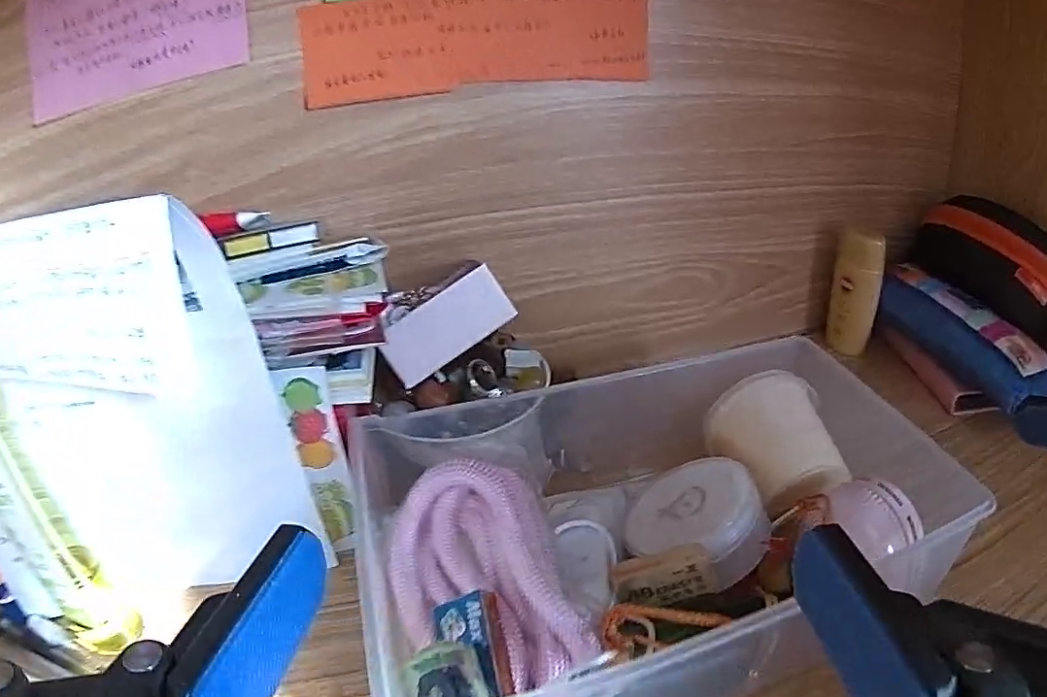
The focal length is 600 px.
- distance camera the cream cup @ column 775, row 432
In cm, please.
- I'd estimate 28.5 centimeters.
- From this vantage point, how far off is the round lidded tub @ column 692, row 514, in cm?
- Somewhere near 25.2 centimeters.
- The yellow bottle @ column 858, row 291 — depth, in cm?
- 42.2 centimeters from the camera.
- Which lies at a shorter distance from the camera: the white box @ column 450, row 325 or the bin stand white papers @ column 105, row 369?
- The bin stand white papers is closer to the camera.
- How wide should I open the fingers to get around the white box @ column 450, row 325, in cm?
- Just about 3.4 centimeters.
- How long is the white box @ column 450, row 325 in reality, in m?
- Maybe 0.071 meters.
